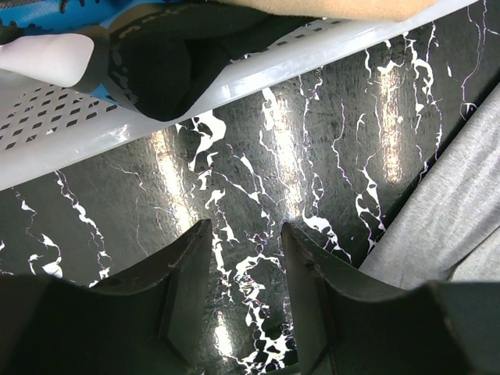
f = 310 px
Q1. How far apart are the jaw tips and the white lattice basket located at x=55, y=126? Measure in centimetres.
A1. 10.8

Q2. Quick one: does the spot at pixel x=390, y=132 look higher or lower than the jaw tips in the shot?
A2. higher

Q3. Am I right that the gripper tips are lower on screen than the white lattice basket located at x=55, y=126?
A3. yes

